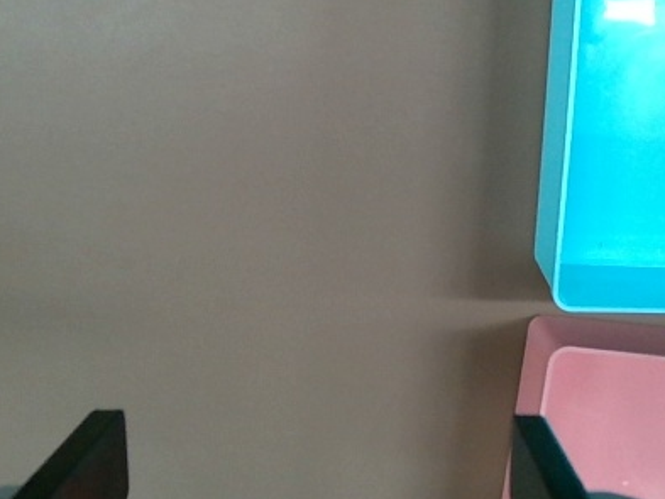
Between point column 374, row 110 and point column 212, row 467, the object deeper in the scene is point column 212, row 467.
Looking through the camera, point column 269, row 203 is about 57.7cm away.
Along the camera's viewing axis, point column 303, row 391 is 61.6cm out.
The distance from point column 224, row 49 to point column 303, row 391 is 31.3cm.
